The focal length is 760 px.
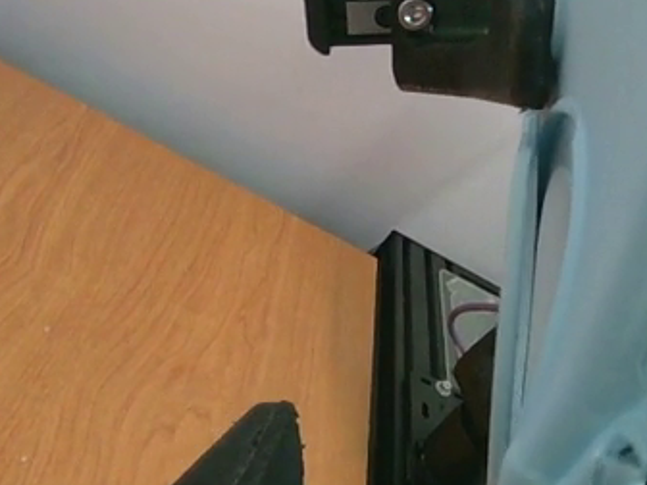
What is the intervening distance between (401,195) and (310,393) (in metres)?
0.292

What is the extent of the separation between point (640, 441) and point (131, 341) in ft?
1.731

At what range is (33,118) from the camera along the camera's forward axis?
679 millimetres

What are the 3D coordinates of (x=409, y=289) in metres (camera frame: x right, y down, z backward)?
(0.090, 0.048, -0.785)

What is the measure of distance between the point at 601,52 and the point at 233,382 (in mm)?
535

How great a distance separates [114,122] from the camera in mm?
737

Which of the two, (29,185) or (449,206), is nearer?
(29,185)

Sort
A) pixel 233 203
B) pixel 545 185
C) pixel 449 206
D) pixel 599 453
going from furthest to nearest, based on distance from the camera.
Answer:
pixel 449 206, pixel 233 203, pixel 545 185, pixel 599 453

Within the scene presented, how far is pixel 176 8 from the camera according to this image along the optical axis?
73.0 cm

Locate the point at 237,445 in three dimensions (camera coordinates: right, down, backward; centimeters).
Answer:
(-0.9, 2.1, -8.2)

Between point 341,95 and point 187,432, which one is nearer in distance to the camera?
point 187,432

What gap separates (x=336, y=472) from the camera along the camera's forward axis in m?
0.569

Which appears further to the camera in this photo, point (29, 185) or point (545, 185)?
point (29, 185)

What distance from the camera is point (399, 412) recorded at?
0.634 meters

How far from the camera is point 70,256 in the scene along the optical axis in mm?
588

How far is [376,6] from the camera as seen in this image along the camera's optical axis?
0.176 m

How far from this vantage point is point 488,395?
1.754 ft

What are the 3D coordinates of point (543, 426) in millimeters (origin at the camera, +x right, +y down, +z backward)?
(19, 16, -65)

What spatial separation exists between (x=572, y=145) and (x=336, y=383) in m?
0.573

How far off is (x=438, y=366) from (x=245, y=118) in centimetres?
31.9

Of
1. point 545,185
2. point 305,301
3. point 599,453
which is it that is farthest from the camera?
point 305,301

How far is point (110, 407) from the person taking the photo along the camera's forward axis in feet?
1.684

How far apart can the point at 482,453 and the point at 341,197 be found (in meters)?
0.366
